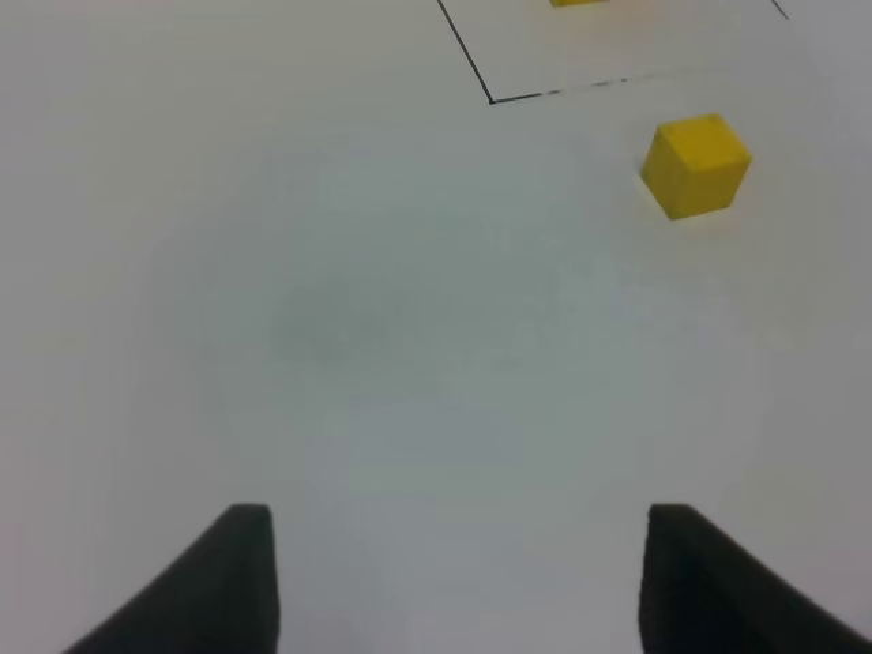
[request] In gripper-forward terms, how far away is the yellow block from the tips (centimetres)? No need to be exact. Reply in plain English.
[reply] Something like 35cm.
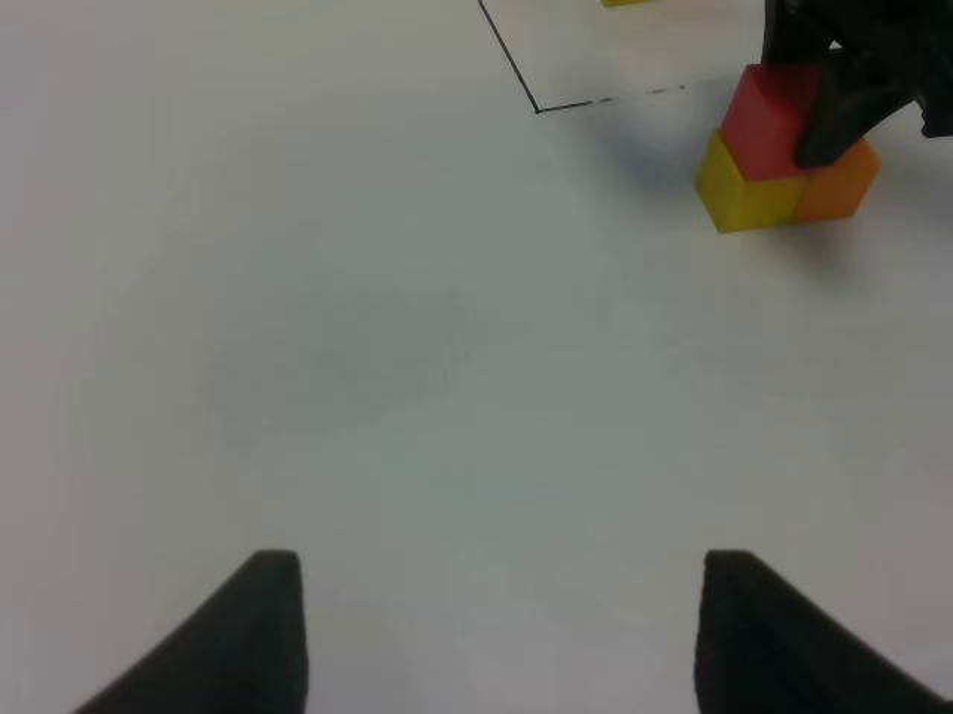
[request] In gripper-forward terms, how far away is the yellow cube at column 746, row 192 from the tips (centimetres)? No need to be exact. Reply in plain English.
[reply] Something like 35cm.
